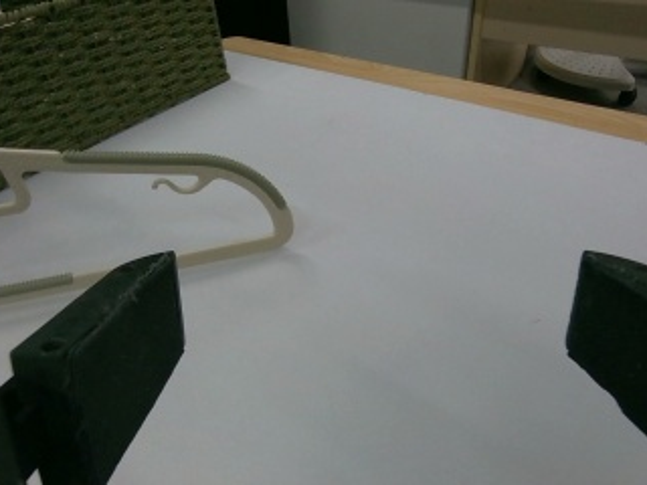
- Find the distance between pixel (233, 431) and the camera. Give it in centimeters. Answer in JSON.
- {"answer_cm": 20.1}
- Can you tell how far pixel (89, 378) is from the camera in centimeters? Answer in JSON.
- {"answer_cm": 6.4}
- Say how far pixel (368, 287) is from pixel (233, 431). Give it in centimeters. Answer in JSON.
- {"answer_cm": 10.6}
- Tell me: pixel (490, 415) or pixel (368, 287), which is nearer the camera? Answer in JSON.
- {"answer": "pixel (490, 415)"}
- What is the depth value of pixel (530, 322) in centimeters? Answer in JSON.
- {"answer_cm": 22.8}
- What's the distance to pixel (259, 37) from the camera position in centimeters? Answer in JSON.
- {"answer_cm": 147.6}
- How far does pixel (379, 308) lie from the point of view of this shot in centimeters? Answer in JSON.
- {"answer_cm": 24.6}
